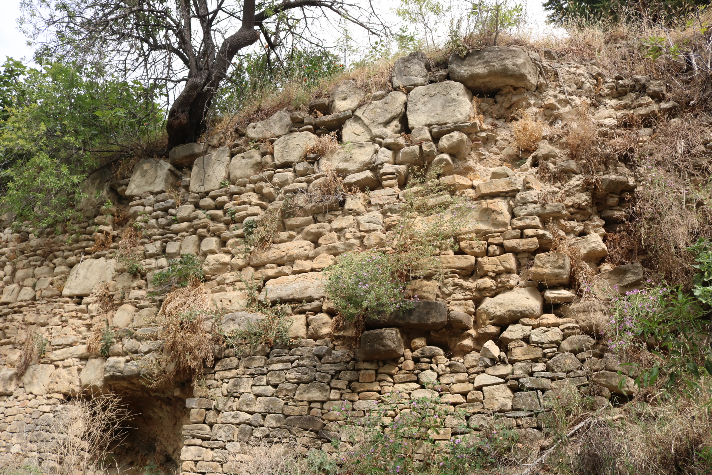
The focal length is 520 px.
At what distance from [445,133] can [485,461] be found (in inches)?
120

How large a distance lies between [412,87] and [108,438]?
17.1 feet

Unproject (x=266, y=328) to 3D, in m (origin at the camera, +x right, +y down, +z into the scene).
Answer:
(-0.86, 0.87, 4.97)

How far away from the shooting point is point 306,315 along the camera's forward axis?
16.2 feet

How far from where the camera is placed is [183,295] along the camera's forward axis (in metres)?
5.58

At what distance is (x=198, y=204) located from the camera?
6.23 metres

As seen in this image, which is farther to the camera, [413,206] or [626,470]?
[413,206]

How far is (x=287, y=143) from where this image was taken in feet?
19.5

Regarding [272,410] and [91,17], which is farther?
[91,17]

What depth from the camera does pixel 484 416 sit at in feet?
13.0

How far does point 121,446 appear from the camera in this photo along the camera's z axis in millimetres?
6145

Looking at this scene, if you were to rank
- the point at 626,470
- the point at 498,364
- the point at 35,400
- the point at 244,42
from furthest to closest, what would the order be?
1. the point at 244,42
2. the point at 35,400
3. the point at 498,364
4. the point at 626,470

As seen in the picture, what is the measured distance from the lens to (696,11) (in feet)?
18.3

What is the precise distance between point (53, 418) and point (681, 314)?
20.2ft

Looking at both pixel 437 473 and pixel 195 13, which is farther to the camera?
pixel 195 13

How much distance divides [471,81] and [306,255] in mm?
2507

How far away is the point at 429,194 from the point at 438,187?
0.11 metres

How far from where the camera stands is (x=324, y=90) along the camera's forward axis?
618cm

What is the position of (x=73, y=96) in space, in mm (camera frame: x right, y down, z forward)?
(-3703, -1850, 6824)

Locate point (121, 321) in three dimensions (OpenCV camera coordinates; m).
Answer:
(-2.66, 0.95, 5.91)

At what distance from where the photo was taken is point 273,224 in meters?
5.57

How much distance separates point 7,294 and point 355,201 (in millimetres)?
5096

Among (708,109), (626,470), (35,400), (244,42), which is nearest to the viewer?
(626,470)
